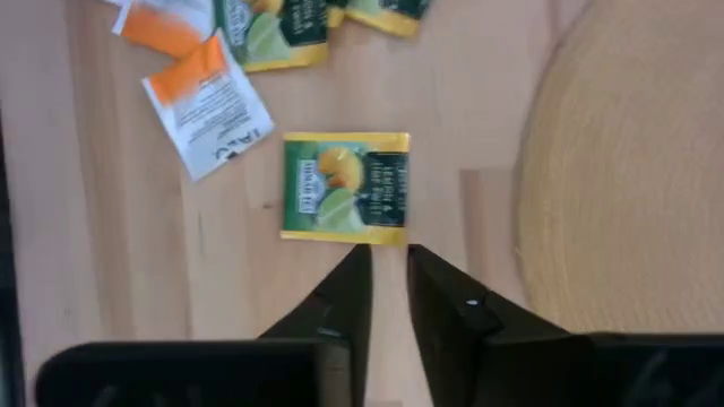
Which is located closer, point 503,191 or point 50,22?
point 503,191

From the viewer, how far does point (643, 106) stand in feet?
0.63

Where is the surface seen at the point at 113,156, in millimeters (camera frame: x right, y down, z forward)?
(-172, -31, 252)

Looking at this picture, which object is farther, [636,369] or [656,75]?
[656,75]

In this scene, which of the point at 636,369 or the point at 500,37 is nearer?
the point at 636,369

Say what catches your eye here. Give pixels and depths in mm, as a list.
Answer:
- mat (634, 169): 192 mm

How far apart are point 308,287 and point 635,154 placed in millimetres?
199

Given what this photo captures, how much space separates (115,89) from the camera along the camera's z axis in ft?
0.82

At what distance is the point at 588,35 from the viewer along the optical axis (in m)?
0.20

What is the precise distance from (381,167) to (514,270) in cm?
9.5

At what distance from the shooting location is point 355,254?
3.75 inches

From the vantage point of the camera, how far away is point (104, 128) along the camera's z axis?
25.3 centimetres

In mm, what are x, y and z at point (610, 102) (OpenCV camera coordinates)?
(134, -53, 195)

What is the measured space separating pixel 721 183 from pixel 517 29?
13.1cm

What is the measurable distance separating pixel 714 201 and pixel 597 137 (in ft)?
0.21

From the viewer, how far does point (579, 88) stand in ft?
0.65

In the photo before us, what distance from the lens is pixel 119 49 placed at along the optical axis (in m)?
0.25

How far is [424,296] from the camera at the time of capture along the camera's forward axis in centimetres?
8.5
